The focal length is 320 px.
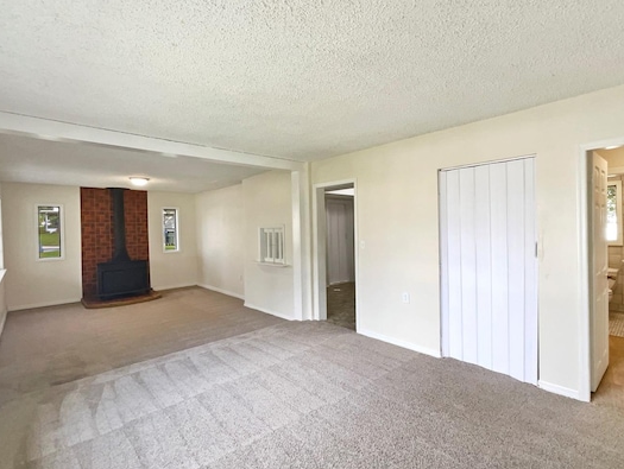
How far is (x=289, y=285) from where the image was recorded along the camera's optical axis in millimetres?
5213

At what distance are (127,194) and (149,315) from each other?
3.29 meters

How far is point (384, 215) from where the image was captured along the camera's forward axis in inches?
153

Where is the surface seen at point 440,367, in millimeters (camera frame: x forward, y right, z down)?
(3103, 1282, 1312)

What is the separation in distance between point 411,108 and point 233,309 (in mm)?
4643

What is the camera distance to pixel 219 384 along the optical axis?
298 cm

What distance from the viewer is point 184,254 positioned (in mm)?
8400

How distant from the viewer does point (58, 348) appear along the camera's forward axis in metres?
4.17

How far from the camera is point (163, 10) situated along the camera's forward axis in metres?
1.42

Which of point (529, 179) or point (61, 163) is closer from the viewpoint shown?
point (529, 179)

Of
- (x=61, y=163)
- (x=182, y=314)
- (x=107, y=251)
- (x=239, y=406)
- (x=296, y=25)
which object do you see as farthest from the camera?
(x=107, y=251)

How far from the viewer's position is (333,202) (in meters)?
8.32

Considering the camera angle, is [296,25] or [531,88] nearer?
[296,25]

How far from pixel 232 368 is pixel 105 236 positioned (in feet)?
18.4

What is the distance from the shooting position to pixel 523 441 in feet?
6.51

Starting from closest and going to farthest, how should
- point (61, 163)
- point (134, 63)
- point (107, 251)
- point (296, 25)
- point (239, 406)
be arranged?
point (296, 25)
point (134, 63)
point (239, 406)
point (61, 163)
point (107, 251)

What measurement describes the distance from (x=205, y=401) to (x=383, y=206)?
2.74 m

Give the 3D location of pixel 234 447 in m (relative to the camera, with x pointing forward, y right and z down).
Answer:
(2.11, -0.48, 1.36)

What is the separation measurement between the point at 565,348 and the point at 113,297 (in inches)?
302

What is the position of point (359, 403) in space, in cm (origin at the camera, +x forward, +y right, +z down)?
(252, 39, 133)

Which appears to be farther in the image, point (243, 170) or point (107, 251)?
point (107, 251)

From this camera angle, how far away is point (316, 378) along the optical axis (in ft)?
9.81

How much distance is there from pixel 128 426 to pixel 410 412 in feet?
6.71
